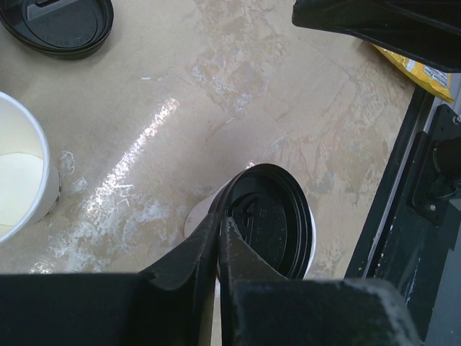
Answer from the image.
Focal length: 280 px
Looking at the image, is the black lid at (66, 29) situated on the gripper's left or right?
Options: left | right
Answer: left
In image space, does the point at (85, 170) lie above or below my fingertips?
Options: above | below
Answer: above
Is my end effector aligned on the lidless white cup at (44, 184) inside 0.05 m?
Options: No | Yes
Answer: No
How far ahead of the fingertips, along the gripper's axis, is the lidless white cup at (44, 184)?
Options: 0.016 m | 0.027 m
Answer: 0.016 m
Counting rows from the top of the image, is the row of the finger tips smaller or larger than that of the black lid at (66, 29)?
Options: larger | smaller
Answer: larger
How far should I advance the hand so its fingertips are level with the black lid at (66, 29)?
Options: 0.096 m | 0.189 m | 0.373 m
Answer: 0.189 m
